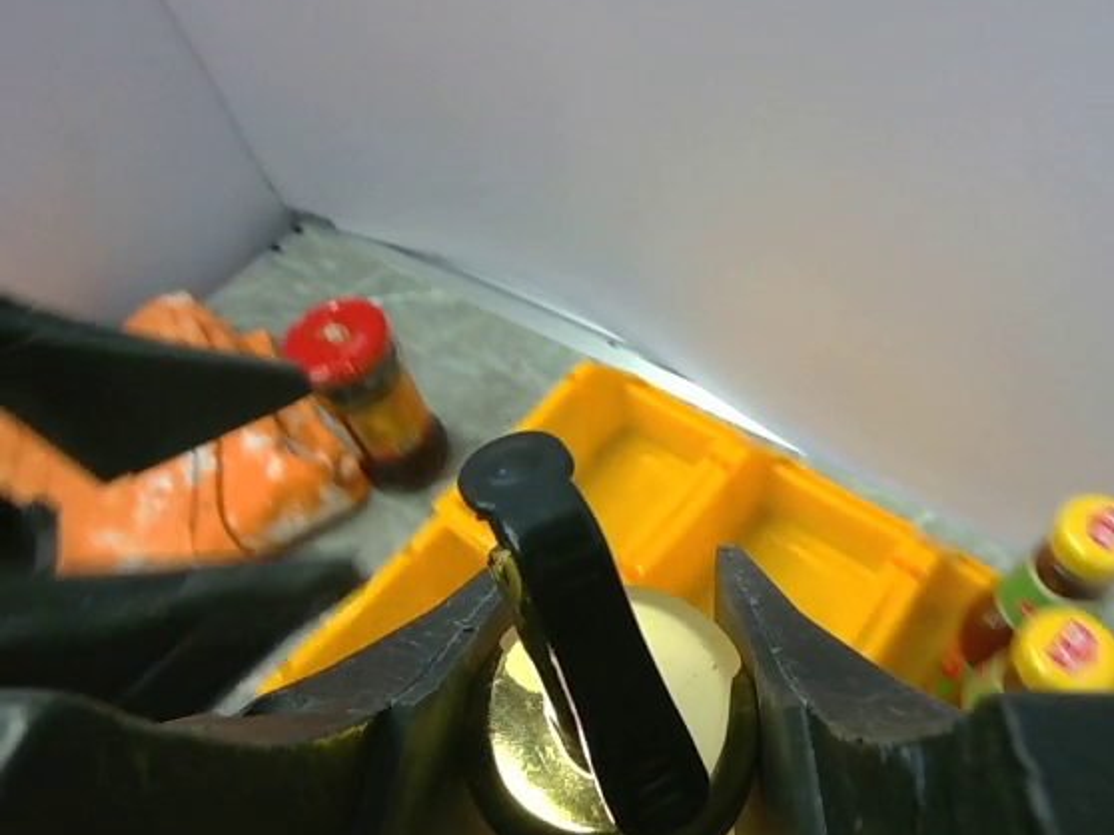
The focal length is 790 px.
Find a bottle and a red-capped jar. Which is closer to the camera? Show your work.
Bottle: at (1099, 544), depth ≈ 28.8 cm
Red-capped jar: at (344, 344), depth ≈ 46.9 cm
Depths: 28.8 < 46.9
Answer: bottle
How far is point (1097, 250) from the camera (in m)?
0.342
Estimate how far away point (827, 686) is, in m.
0.081
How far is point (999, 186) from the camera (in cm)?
35.0
